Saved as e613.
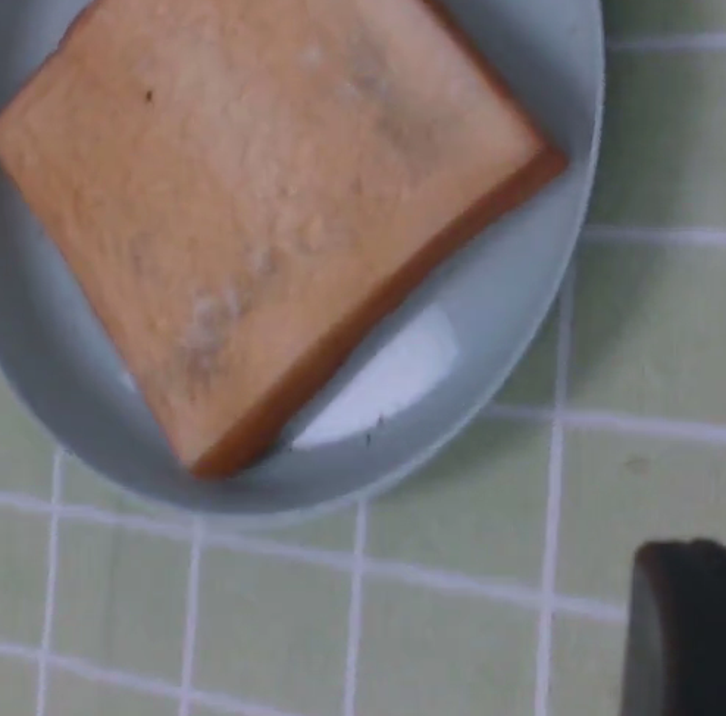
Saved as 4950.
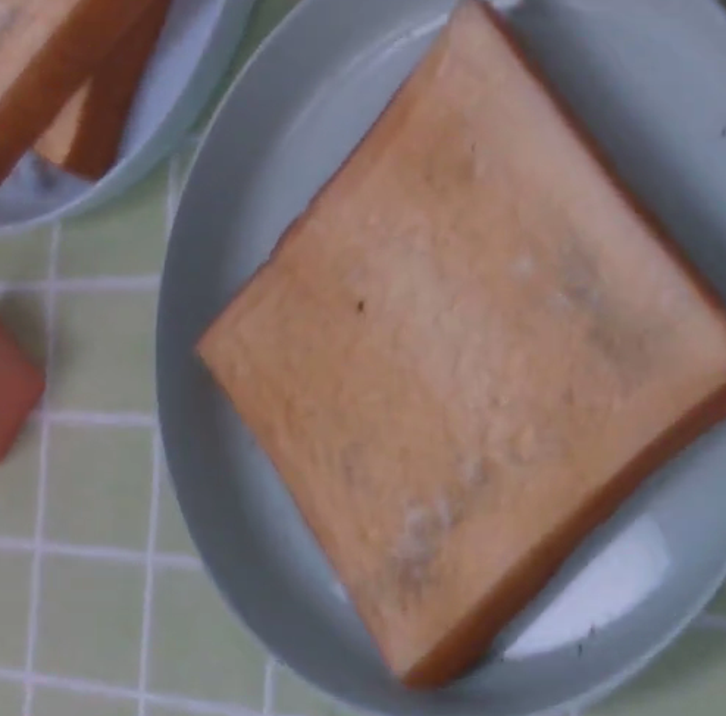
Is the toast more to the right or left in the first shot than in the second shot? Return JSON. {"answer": "left"}
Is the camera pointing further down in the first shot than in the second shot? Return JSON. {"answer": "yes"}
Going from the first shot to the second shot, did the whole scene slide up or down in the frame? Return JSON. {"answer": "down"}
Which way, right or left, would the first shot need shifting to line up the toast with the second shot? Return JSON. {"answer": "right"}
